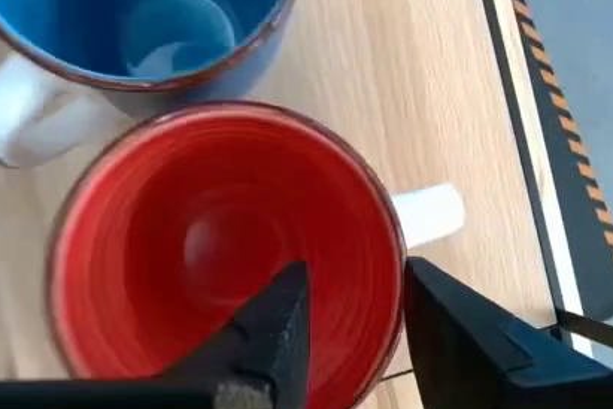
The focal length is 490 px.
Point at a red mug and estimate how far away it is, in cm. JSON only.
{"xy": [231, 193], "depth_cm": 14.4}
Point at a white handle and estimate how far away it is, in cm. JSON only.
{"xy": [23, 136], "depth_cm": 13.4}
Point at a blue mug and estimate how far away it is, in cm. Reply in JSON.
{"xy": [137, 11], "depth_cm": 20.7}
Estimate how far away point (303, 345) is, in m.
0.084
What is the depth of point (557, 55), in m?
1.246
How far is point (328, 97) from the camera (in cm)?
22.7
